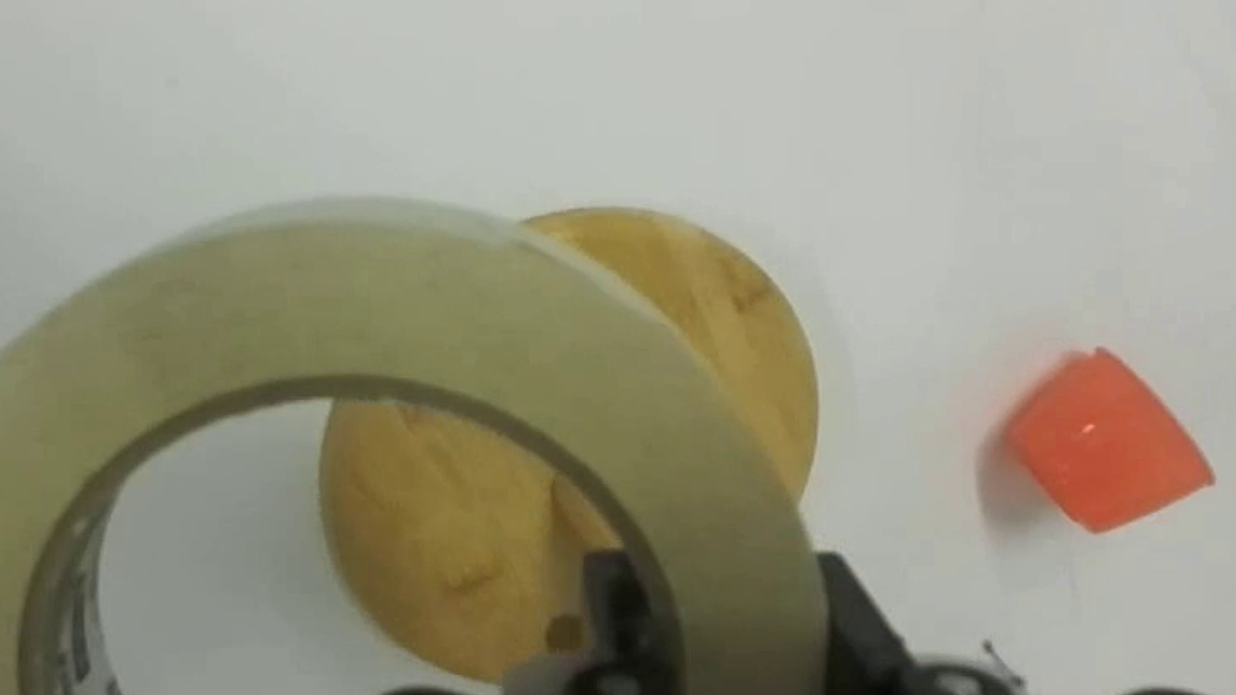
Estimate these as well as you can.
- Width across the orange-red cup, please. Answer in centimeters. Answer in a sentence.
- I'd estimate 5.5 cm.
